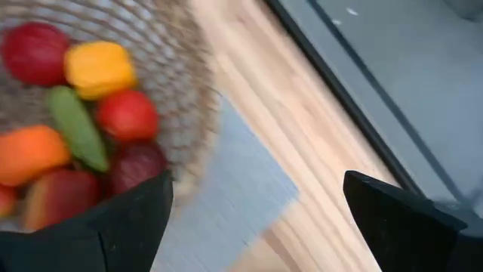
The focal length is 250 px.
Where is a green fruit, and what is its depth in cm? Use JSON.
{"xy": [76, 127], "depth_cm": 29.9}
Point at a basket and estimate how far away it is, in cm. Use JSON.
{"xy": [152, 26], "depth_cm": 31.7}
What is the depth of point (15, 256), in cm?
3.8
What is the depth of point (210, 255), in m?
0.354
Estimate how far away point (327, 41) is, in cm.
48.1
